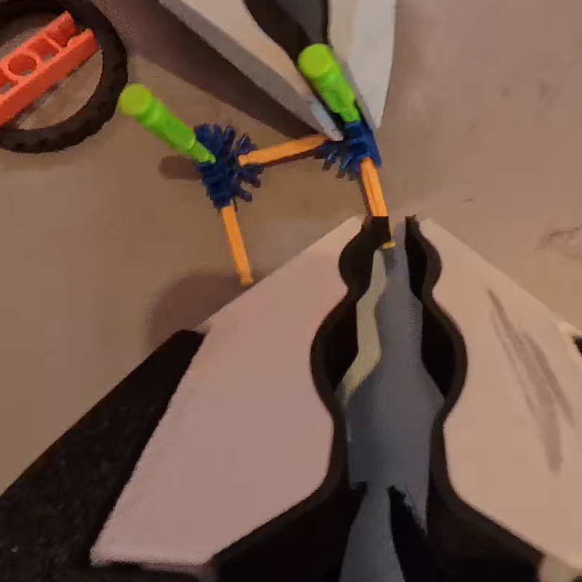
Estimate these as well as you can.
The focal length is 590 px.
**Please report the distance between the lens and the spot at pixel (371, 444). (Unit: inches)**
Its depth is about 5.9 in.

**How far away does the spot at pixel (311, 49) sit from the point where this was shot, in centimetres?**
Estimated at 11.7 cm.

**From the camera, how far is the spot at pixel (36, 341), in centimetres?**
Maybe 16.5 cm.

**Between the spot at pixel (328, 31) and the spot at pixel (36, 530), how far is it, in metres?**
It comes to 0.101 m.

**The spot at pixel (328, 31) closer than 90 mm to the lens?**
Nope.

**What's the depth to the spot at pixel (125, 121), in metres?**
Its depth is about 0.170 m.

